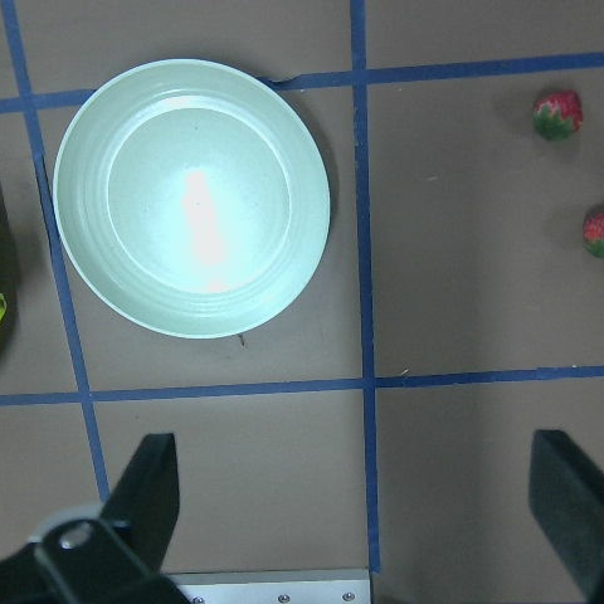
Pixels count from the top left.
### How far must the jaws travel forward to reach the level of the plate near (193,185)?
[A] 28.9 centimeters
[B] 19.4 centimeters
A

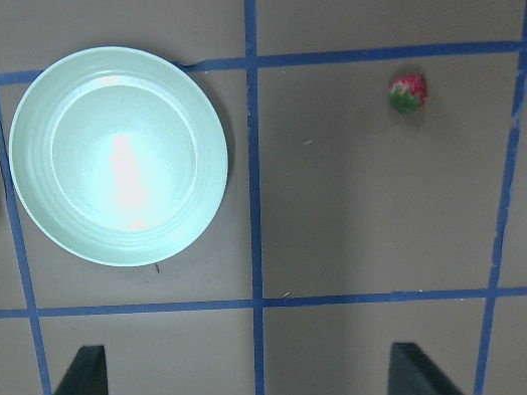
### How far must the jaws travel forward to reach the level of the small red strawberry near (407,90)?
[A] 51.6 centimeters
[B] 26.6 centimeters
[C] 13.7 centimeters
B

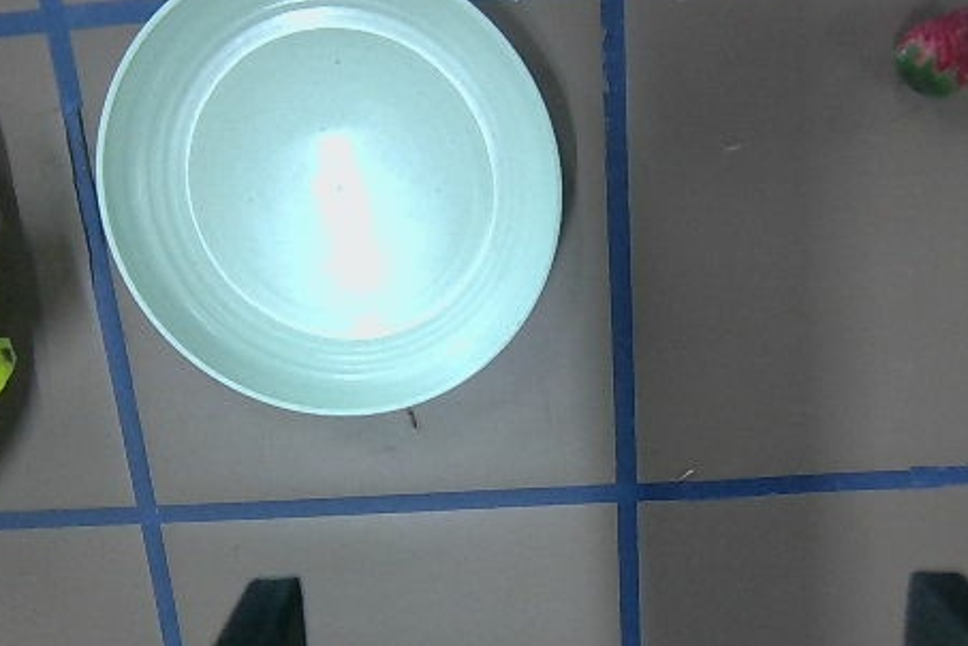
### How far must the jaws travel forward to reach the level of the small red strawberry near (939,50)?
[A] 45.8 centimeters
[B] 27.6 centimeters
B

